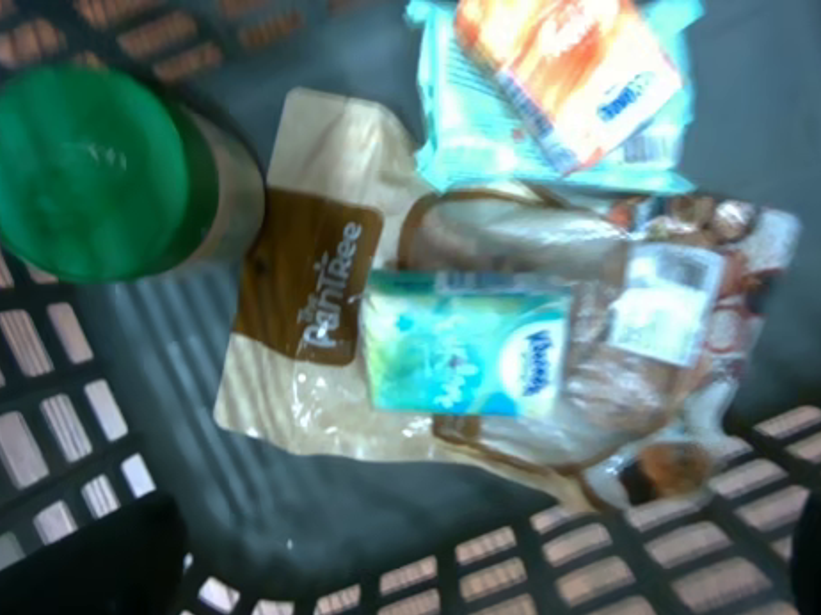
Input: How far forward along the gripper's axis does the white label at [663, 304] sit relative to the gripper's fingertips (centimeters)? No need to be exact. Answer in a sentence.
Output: Projected onto the approach axis, the distance from the fingertips to the white label at [663, 304] comes to 15 cm.
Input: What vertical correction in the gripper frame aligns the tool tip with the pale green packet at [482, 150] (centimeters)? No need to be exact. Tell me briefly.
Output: You'd move 3 cm up.
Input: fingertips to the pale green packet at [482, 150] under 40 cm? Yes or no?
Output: yes
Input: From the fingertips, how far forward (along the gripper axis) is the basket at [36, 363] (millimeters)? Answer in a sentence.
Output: The axial distance from the jaws to the basket at [36, 363] is 114 mm.
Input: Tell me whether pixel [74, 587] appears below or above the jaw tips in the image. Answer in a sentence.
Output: Pixel [74, 587] appears below the jaw tips in the image.
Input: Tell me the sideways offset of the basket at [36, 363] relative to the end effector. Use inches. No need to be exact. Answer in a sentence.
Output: To line the gripper up with the basket at [36, 363], it needs to move 6 in to the left.
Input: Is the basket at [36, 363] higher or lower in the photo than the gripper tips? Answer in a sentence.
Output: In the photo, the basket at [36, 363] appears higher than the gripper tips.
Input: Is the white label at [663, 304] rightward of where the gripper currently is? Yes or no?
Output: yes
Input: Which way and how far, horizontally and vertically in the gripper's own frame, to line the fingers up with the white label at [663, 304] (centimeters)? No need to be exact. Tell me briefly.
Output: Shift 9 cm to the right and 3 cm down.
